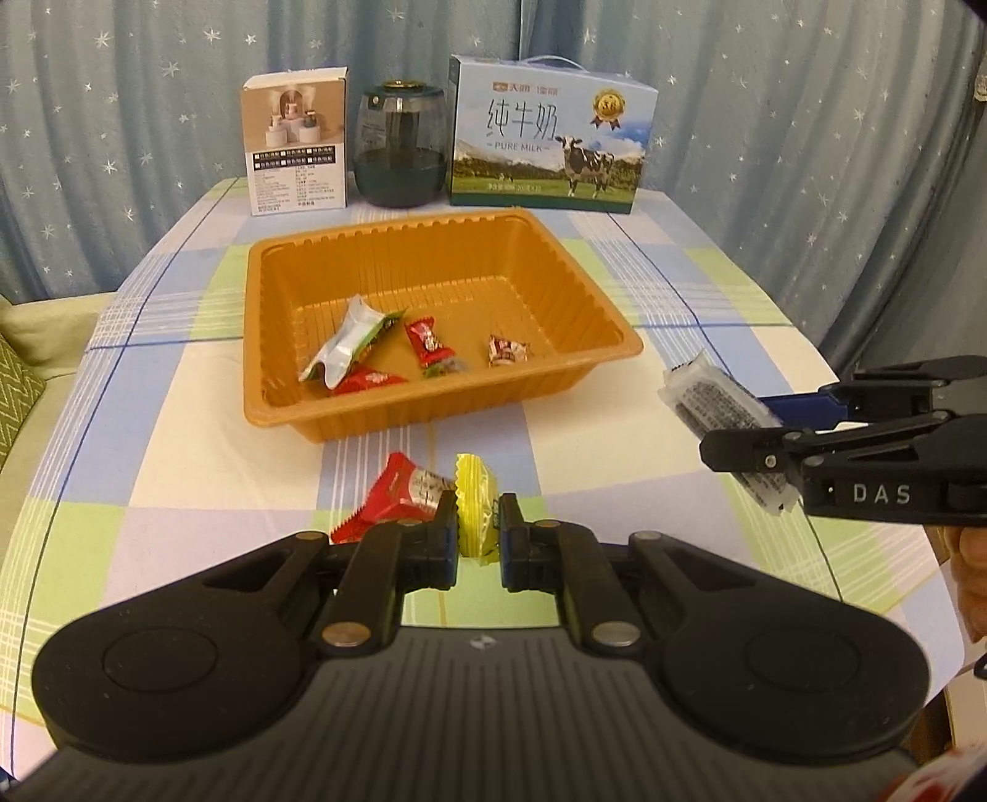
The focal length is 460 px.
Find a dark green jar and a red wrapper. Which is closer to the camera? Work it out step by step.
Dark green jar: pixel (399, 160), depth ≈ 52.5 cm
Red wrapper: pixel (430, 352), depth ≈ 36.7 cm
Compare the depths: 36.7 < 52.5
Answer: red wrapper
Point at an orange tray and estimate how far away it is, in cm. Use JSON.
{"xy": [488, 274], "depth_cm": 45.6}
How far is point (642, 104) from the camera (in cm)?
51.4
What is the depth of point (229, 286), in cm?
42.2
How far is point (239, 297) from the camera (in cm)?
41.1
